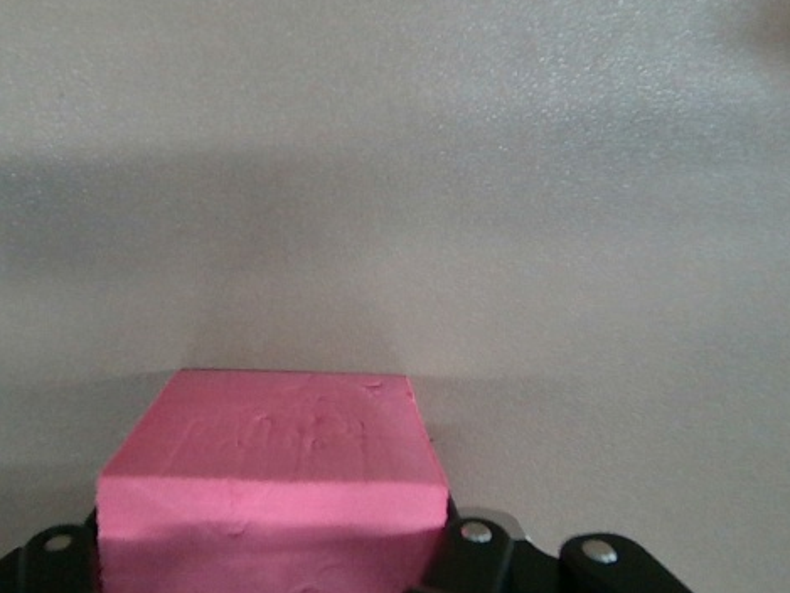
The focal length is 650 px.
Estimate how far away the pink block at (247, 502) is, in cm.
11.1
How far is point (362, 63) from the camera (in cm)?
15.7
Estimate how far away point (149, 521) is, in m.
0.108
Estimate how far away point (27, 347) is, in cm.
16.9
